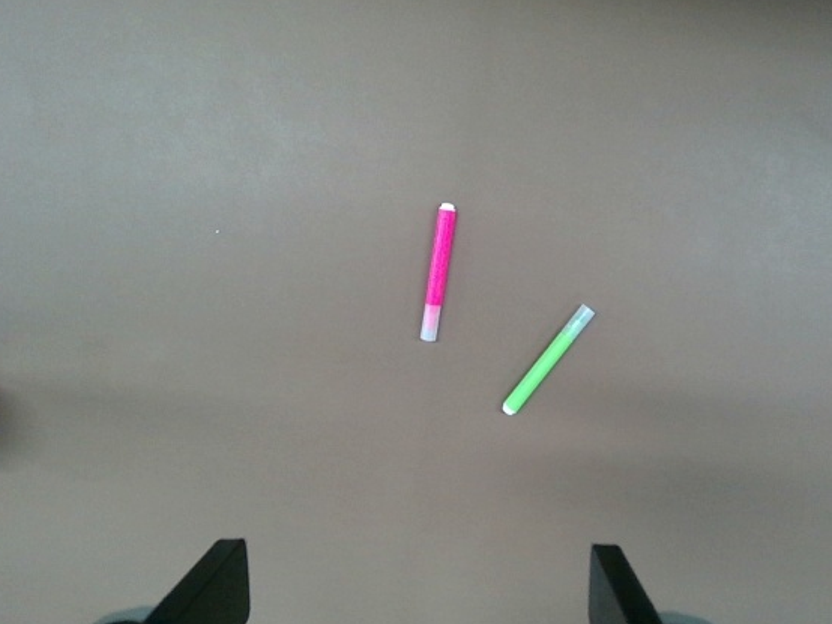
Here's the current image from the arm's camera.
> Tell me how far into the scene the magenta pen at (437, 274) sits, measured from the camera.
Approximately 55.9 cm.
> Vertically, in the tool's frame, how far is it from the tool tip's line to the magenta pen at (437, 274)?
8.2 cm up.
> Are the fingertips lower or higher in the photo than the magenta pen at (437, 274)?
Lower.
